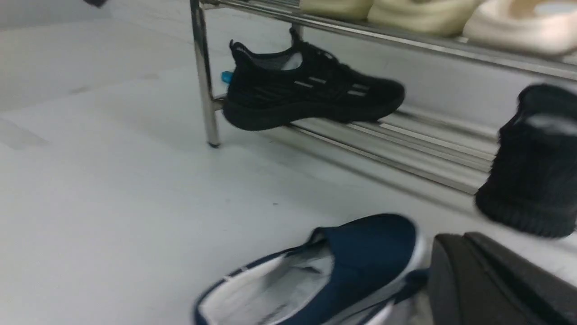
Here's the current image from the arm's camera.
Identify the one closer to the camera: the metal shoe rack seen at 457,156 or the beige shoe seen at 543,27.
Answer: beige shoe
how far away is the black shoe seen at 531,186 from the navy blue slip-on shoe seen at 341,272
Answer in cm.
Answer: 18.4
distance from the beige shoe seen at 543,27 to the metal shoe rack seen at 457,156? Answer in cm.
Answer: 25.2
